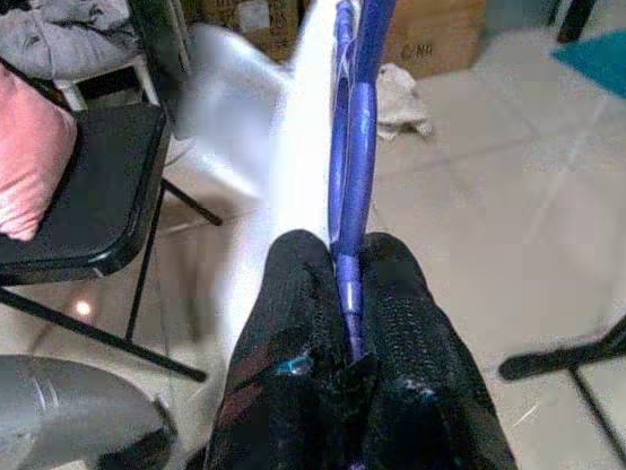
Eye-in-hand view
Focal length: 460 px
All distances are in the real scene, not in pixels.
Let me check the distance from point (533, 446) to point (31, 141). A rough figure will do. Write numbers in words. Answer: Ninety-five centimetres.
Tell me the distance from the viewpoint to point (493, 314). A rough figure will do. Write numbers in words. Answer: Ninety centimetres.
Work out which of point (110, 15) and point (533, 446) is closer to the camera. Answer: Point (533, 446).
